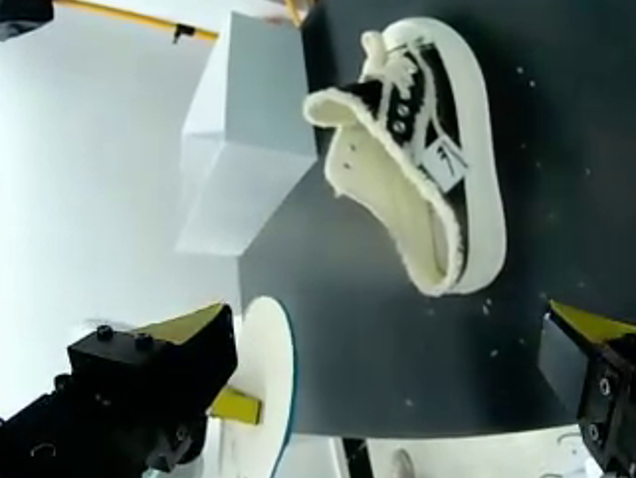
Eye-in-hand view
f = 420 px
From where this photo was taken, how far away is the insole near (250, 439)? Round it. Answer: about 30 centimeters
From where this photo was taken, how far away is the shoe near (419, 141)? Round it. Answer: about 29 centimeters
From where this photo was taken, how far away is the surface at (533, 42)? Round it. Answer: about 27 centimeters
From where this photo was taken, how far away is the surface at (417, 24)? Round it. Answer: about 34 centimeters
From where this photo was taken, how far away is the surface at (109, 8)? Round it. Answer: about 134 centimeters
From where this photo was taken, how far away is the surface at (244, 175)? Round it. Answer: about 61 centimeters
